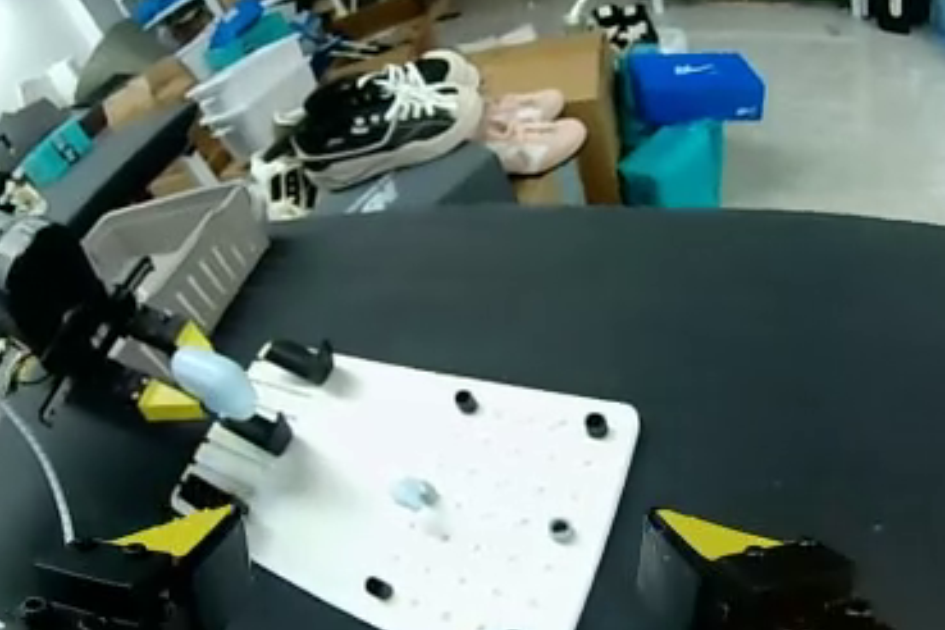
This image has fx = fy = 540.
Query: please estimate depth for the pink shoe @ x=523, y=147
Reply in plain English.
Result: It's 87.1 centimetres away.
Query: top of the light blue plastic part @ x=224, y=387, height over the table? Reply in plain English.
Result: It reaches 11.3 centimetres.
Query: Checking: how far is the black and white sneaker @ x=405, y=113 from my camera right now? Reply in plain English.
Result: 76.6 centimetres or so.
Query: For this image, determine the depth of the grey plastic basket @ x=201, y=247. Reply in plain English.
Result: 47.5 centimetres or so.
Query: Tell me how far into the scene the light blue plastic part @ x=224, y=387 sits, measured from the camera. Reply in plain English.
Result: Looks like 27.6 centimetres.
